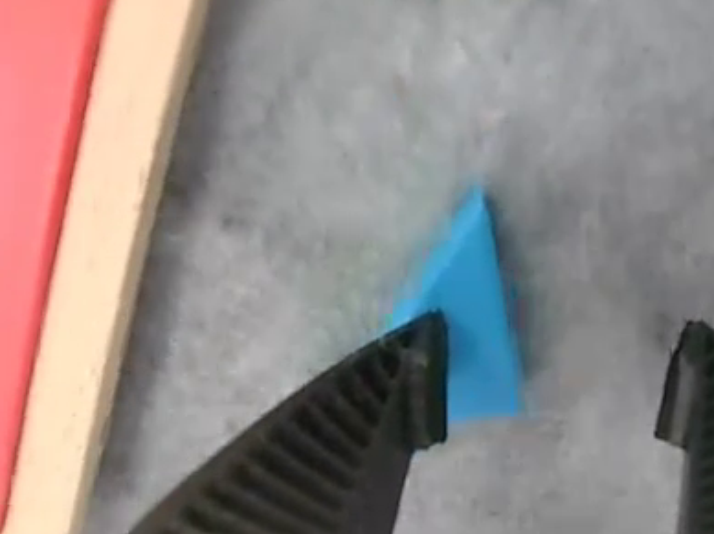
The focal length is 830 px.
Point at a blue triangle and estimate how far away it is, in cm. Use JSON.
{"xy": [468, 314], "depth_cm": 12.5}
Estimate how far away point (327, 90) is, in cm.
11.6
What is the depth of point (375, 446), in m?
0.100
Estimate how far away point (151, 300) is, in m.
0.126
